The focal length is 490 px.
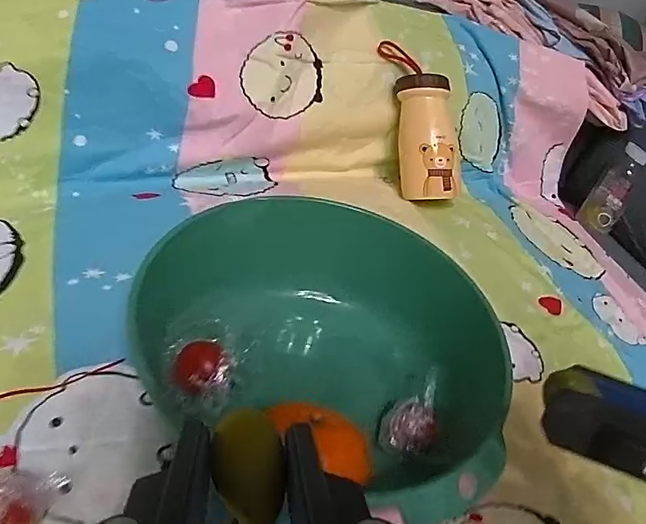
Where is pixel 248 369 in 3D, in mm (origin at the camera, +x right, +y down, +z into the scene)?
(-46, 67, 299)

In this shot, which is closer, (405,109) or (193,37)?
(193,37)

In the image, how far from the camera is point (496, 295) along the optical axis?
43.9 cm

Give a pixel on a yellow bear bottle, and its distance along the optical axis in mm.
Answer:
(426,138), 512 mm

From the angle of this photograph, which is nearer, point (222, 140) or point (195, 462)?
point (195, 462)

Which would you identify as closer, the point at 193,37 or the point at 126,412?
the point at 126,412

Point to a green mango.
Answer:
(247, 470)

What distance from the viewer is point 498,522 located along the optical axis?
9.92 inches

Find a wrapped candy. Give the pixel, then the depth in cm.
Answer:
(6, 499), 16.9 cm

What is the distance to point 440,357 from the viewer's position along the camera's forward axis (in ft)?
1.032

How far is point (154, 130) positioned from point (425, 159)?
11.00 inches

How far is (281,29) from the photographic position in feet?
1.487

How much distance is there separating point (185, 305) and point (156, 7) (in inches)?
12.85

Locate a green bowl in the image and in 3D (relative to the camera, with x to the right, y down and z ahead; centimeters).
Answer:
(458, 303), at (8.7, 2.5, 30.6)

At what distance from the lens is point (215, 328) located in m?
0.305

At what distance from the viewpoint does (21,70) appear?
0.360 m

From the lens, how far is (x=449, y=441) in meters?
0.250

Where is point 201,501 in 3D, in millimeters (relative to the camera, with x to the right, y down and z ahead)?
(-24, 48, 88)

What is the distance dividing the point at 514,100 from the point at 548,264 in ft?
0.837

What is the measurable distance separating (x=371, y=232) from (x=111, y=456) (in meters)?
0.218

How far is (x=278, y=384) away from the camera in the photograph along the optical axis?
11.72 inches
